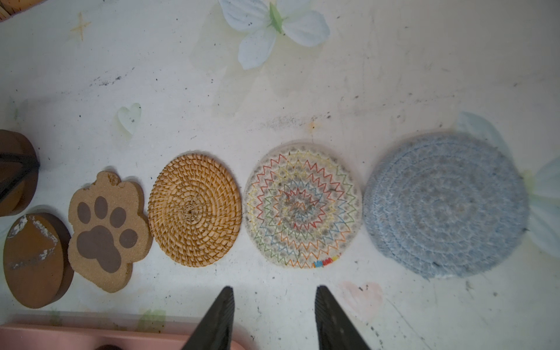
How far forward is the golden woven round, measured from the fingertips along where the gripper points?
[1] 7.3 inches [2] 4.4 inches
Answer: [2] 4.4 inches
Is the golden woven round on the gripper's right or left side?
[1] right [2] left
Answer: [2] left
